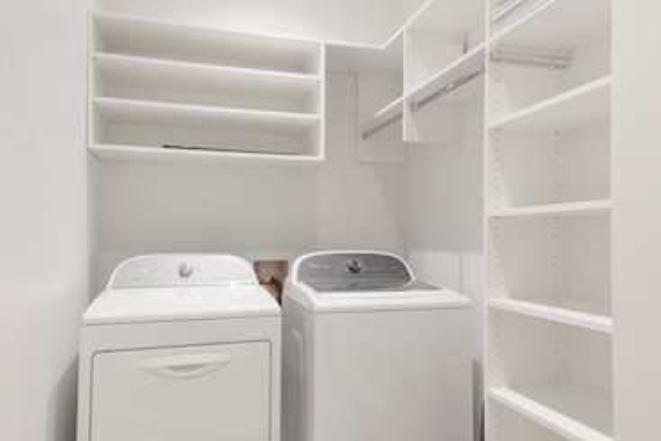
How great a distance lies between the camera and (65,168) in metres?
1.71

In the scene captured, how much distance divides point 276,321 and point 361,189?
4.22 ft

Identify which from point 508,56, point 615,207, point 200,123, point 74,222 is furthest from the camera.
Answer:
point 200,123

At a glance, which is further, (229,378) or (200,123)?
(200,123)

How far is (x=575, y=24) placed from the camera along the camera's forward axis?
1.40 meters

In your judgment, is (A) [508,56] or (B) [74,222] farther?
(B) [74,222]

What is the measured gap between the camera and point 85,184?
204 cm

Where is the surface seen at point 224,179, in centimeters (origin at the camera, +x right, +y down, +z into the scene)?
(-59, -22, 260)

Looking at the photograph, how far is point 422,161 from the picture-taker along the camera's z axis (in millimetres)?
2659

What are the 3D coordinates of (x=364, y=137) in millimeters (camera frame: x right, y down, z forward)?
(204, -483, 2817)

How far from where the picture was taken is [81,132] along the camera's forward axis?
1.96 metres

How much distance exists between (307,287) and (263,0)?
1681 millimetres

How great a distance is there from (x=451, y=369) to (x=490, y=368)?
0.36 m

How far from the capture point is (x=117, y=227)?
244cm

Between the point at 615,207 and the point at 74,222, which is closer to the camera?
the point at 615,207

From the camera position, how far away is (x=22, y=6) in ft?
4.14

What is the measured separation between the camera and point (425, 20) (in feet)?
7.04

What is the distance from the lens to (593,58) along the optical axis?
1500 mm

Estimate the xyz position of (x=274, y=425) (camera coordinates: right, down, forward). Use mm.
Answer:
(-206, 762, 1676)

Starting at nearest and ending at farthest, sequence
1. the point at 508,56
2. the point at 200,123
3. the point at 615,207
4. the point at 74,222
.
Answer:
the point at 615,207, the point at 508,56, the point at 74,222, the point at 200,123

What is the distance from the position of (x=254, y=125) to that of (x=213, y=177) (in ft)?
1.21

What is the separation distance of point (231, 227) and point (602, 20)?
1906mm

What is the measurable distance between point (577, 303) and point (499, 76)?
2.55 ft
